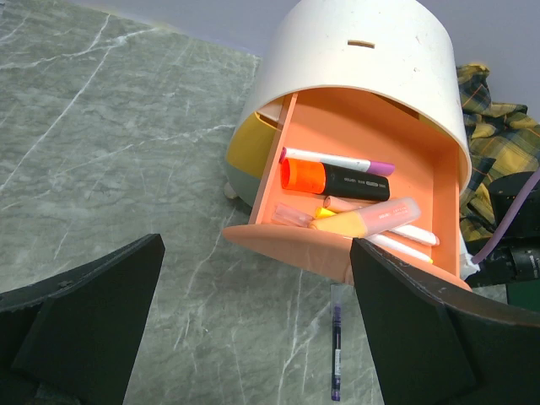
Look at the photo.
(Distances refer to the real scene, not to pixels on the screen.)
point [519, 290] ↔ point [110, 175] distance: 0.707 meters
larger camera distance point [274, 189] or point [526, 252]: point [526, 252]
distance from camera to point [80, 151]: 0.382 meters
point [287, 221] depth (from camera): 0.242 meters
further back: point [320, 30] or point [519, 290]: point [519, 290]
estimated 3D distance, point [287, 221] to point [526, 252]: 0.282 meters
point [110, 175] camera distance: 0.386 meters
distance from point [80, 151] to point [320, 30]: 0.295 meters
